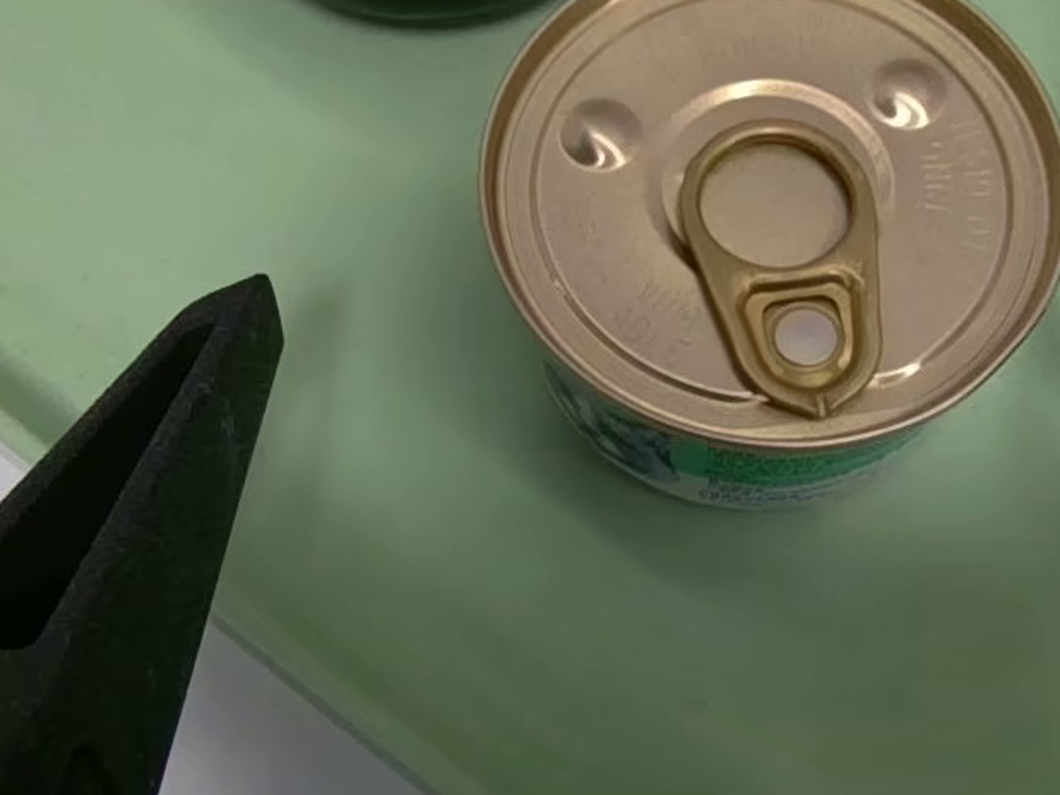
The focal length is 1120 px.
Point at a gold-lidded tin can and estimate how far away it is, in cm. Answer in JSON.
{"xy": [776, 156], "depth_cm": 12.8}
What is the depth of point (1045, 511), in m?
0.148
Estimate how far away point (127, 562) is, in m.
0.082
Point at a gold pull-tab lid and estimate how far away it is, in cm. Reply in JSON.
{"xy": [798, 310], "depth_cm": 12.0}
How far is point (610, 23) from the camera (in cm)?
13.3
